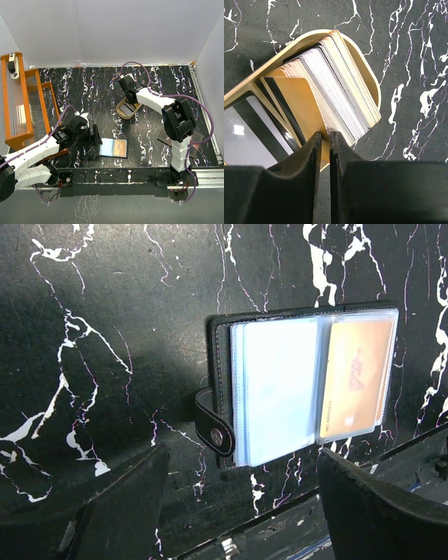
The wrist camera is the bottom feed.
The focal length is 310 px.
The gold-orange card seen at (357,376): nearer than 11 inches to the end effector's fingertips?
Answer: yes
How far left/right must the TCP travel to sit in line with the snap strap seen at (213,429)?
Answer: left 0.6 inches
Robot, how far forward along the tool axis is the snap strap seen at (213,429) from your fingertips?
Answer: around 0.6 inches
